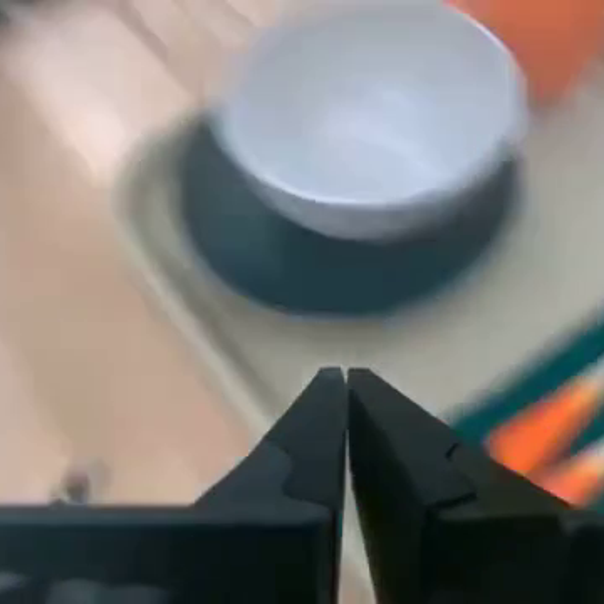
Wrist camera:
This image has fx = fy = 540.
camera to the orange handle near [531, 438] distance pls
Roughly is fine. Don't use digits.
Answer: Twenty-five centimetres.
On the wrist camera, does the arm need to shift up or down to be pointed dead at the orange handle near [531, 438]?
Answer: Down.
Should the TCP slide left or right to align with the orange handle near [531, 438]?
Answer: Right.
